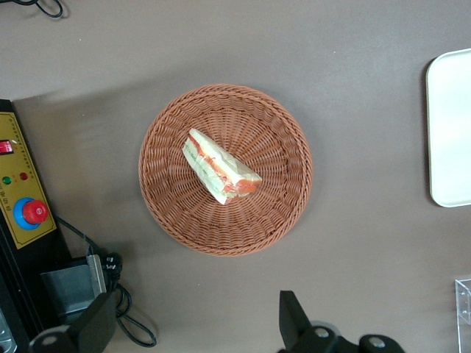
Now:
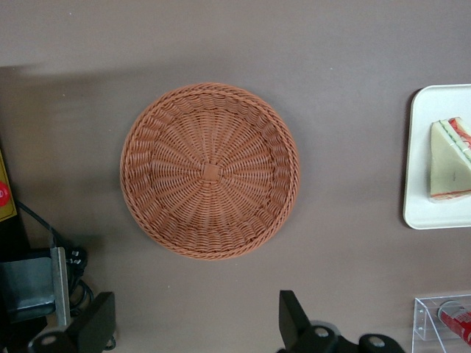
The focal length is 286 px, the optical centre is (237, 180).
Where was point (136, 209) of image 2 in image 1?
[158, 213]
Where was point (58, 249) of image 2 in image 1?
[93, 257]
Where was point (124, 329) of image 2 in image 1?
[162, 327]
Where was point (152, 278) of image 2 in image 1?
[182, 277]
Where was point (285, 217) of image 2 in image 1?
[302, 207]
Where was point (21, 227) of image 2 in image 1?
[62, 239]
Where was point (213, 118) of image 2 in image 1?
[220, 118]
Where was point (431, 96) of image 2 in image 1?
[447, 64]
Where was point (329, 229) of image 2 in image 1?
[351, 216]
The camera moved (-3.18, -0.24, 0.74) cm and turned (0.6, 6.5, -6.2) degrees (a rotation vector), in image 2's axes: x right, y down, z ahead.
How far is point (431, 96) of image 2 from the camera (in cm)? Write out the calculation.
Same point in image 1: (447, 64)
Lens distortion: small
Corrected for the turn = (447, 64) rotated by (-0.6, -6.5, 6.2) degrees = (410, 96)
Shift in x = 410 - 431 = -21 px
Pixels from centre = 410 - 237 = 173 px
Depth = (focal length · move right - pixels from centre · move ahead) / shift = (286 · (-3.18) - 173 · 0.74) / (-21) = (-909.48 - 128.02) / (-21) = -1037.5 / (-21) = 49.4 cm
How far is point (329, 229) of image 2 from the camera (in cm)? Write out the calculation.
Same point in image 1: (351, 216)
Lens distortion: small
Corrected for the turn = (351, 216) rotated by (-0.6, -6.5, 6.2) degrees = (311, 228)
Shift in x = 311 - 329 = -18 px
Pixels from centre = 311 - 237 = 74 px
Depth = (focal length · move right - pixels from centre · move ahead) / shift = (286 · (-3.18) - 74 · 0.74) / (-18) = (-909.48 - 54.76) / (-18) = -964.24 / (-18) = 53.6 cm
